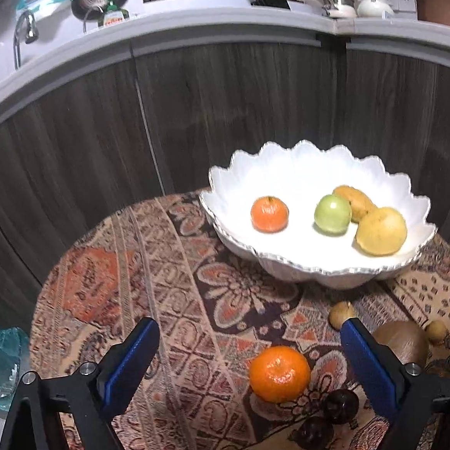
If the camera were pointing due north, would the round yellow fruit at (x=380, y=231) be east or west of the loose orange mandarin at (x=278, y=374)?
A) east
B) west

A

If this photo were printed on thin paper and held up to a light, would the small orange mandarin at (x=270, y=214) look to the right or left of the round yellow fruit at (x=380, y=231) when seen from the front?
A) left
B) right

A

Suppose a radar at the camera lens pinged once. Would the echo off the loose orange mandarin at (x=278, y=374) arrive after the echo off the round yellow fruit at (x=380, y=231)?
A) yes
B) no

B

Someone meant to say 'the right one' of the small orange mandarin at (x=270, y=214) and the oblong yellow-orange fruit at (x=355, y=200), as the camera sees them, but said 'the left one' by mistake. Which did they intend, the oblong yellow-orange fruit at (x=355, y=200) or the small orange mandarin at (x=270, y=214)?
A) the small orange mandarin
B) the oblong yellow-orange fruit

B

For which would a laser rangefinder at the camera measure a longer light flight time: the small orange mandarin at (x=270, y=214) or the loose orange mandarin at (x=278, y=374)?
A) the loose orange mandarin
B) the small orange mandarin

B

